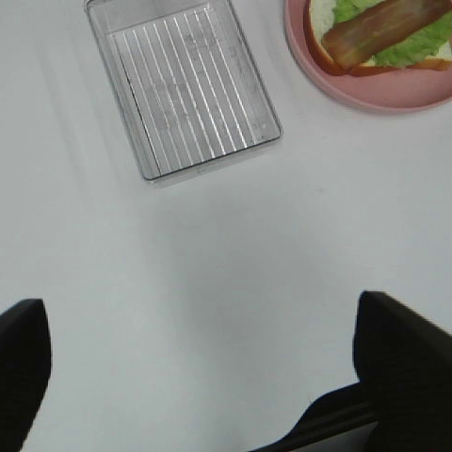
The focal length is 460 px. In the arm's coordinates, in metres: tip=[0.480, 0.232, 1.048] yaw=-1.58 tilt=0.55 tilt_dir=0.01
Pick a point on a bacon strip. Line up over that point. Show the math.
Bacon strip: pixel (386, 24)
Spot straight below the gripper: (195, 303)
Gap right in the image ~ 0.180 m
Gap up in the image ~ 0.267 m
Image right, in the arm's axes = (cos(yaw), sin(yaw)) = (cos(-1.58), sin(-1.58)) = (-0.009, -1.000)
Image up, in the arm's axes = (-sin(yaw), cos(yaw)) = (1.000, -0.009)
Move = gap right * image right + gap up * image up = 0.180 * (-0.009, -1.000) + 0.267 * (1.000, -0.009) = (0.265, -0.182) m
Target = tip + move = (0.480, 0.232) + (0.265, -0.182) = (0.745, 0.050) m
Length of the move = sqrt(0.265**2 + (-0.182)**2) = 0.321 m
Lined up before moving (within 0.02 m)? 0.321 >= 0.02, so no
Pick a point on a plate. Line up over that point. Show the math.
Plate: pixel (405, 89)
Spot straight below the gripper: (195, 303)
Gap right in the image ~ 0.205 m
Gap up in the image ~ 0.211 m
Image right, in the arm's axes = (cos(yaw), sin(yaw)) = (cos(-1.58), sin(-1.58)) = (-0.009, -1.000)
Image up, in the arm's axes = (-sin(yaw), cos(yaw)) = (1.000, -0.009)
Move = gap right * image right + gap up * image up = 0.205 * (-0.009, -1.000) + 0.211 * (1.000, -0.009) = (0.209, -0.207) m
Target = tip + move = (0.480, 0.232) + (0.209, -0.207) = (0.689, 0.025) m
Length of the move = sqrt(0.209**2 + (-0.207)**2) = 0.294 m
Lined up before moving (within 0.02 m)? 0.294 >= 0.02, so no
